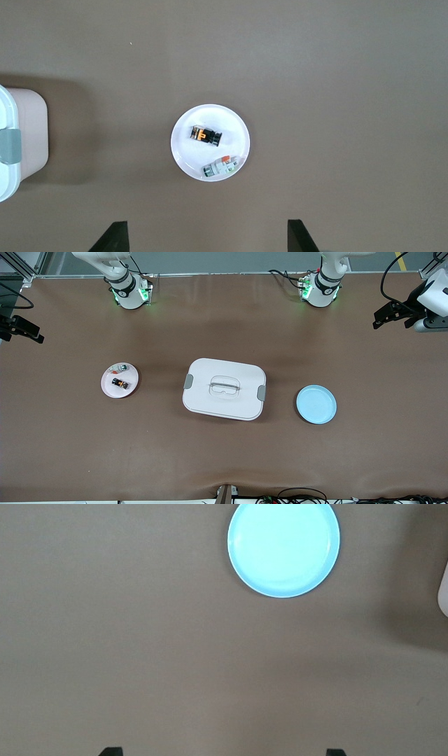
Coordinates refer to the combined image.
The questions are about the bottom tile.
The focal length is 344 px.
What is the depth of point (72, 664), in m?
0.636
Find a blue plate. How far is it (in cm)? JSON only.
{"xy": [284, 540], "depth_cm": 58.0}
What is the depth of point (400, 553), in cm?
58.6
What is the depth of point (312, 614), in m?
0.612
